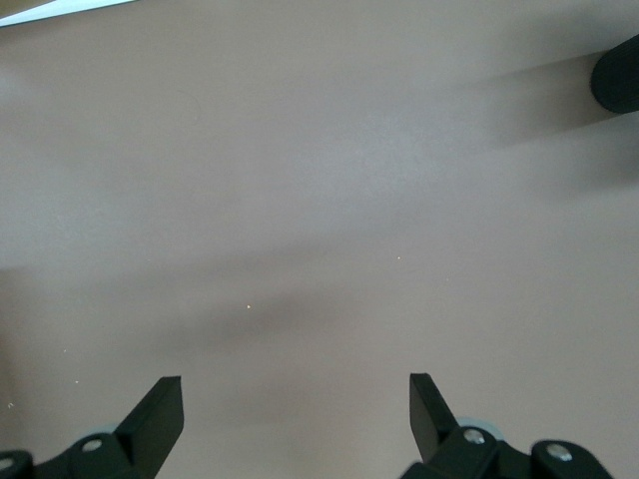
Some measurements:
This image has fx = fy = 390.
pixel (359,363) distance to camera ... 61.4 cm.
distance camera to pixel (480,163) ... 57.5 cm.
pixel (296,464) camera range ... 63.7 cm.
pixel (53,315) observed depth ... 62.0 cm.
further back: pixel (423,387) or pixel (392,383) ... Pixel (392,383).
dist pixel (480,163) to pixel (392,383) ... 36.9 cm.
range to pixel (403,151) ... 57.6 cm.
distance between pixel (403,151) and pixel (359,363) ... 33.7 cm.
